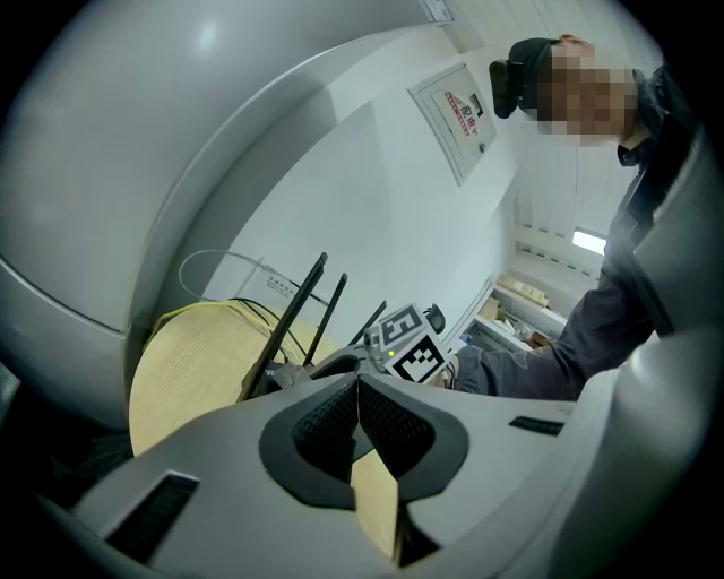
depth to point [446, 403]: 6 cm
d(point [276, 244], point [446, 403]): 52 cm
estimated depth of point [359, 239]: 58 cm
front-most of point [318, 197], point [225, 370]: point [225, 370]
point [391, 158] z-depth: 51 cm
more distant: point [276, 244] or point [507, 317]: point [507, 317]
